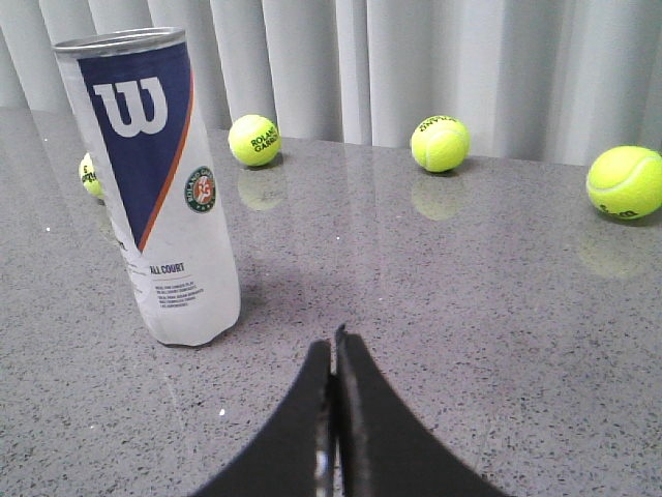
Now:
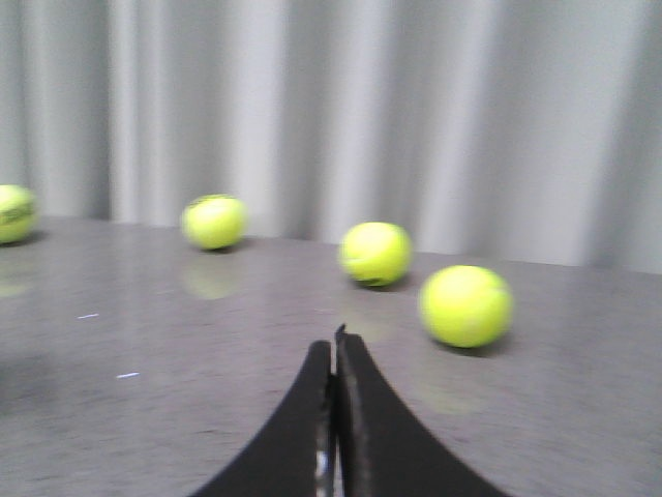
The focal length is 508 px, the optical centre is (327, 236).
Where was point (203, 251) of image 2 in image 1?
[432, 173]
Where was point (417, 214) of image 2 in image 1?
out of view
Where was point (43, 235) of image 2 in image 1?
[286, 158]
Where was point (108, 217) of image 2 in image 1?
[339, 139]
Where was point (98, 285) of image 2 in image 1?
[339, 207]
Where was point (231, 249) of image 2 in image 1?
[457, 171]
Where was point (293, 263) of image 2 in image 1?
[524, 187]
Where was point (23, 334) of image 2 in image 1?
[287, 252]
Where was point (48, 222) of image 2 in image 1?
[288, 145]
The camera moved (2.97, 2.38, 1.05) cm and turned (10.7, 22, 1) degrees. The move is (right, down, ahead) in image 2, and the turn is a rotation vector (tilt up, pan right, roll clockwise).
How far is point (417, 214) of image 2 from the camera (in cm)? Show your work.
Match in image 1: out of view, so can't triangulate
Depth by eye ≈ 66.1 cm
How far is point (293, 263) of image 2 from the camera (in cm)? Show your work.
Match in image 1: (524, 187)
Lens distortion: small
Without the rotation = (524, 187) rotated by (-10.7, -22, -1) degrees = (319, 282)
Disparity in x = 319 - 293 = 26 px
Pixels from centre = 319 - 327 = -8 px
Depth = (focal length * move right - pixels from centre * move ahead) / disparity = (508 * 2.97 - (-8) * 1.05) / 26 = (1508.76 - (-8.4)) / 26 = 1517.16 / 26 = 58.4 cm
